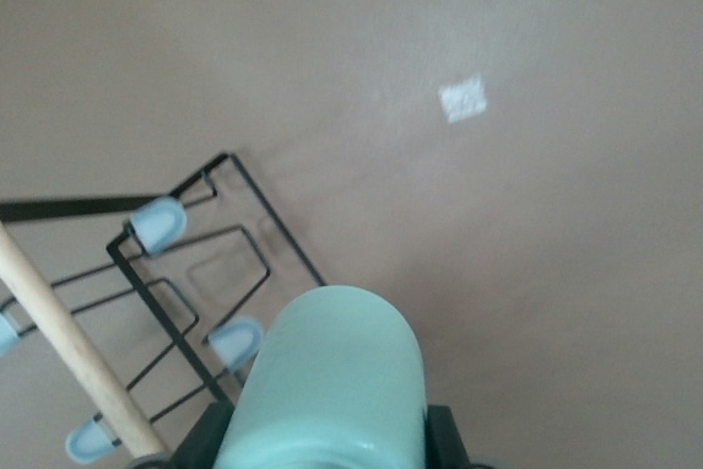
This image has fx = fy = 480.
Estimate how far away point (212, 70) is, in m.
0.359
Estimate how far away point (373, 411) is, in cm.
12.9
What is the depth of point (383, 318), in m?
0.186
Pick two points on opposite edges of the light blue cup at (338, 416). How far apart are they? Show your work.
True size ≈ 5.6 cm
Opposite edges: (233, 416), (423, 416)
Size in pixels = 423 − 233 = 190 px
